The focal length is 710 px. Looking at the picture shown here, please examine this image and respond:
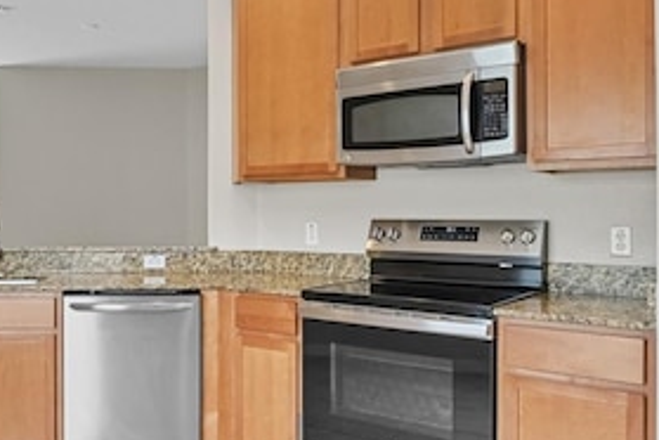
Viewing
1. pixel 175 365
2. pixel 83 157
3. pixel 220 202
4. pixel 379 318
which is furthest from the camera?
pixel 83 157

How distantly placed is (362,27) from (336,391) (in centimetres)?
150

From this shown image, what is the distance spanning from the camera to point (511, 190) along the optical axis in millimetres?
3029

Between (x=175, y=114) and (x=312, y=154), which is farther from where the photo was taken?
(x=175, y=114)

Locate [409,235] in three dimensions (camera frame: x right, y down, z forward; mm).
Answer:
(331, 66, 3184)

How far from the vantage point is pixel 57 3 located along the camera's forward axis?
4856 mm

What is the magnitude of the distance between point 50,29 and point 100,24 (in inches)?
17.7

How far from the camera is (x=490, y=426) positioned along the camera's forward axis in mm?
2415

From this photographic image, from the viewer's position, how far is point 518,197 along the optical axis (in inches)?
119

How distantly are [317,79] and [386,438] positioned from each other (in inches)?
60.6

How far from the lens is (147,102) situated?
286 inches

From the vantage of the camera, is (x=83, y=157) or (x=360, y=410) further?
(x=83, y=157)

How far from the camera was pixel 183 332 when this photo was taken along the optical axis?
10.1 feet

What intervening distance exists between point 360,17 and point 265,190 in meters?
1.02

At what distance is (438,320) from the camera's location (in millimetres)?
2485

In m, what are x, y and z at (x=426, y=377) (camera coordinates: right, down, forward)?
(0.32, 0.54, 2.55)

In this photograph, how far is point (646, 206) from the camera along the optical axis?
2754 millimetres

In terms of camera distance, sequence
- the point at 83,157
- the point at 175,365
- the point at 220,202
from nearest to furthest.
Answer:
the point at 175,365 < the point at 220,202 < the point at 83,157

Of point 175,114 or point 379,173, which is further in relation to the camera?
point 175,114

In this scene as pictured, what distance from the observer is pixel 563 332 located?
2308 millimetres

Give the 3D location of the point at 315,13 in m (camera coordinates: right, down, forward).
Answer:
(-0.08, -0.92, 3.18)

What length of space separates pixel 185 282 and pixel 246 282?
0.30m

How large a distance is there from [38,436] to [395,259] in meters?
1.75
